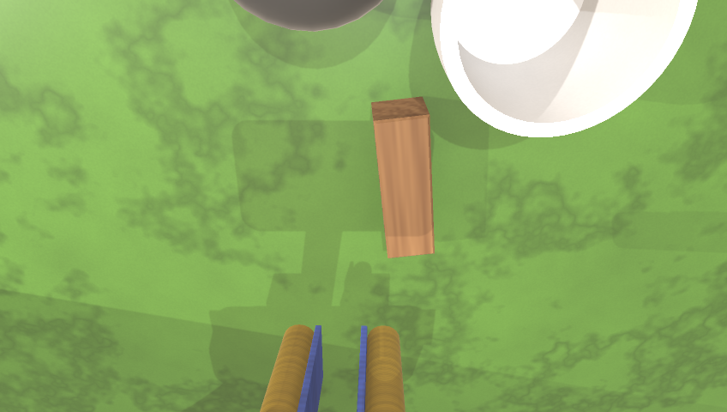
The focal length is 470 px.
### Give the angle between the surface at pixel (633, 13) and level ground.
About 85 deg

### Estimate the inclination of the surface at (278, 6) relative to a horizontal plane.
About 48 deg

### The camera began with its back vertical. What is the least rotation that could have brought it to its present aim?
About 58 deg

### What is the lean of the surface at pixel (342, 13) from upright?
About 35 deg

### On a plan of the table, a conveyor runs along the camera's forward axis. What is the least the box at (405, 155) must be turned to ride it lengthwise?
About 3 deg

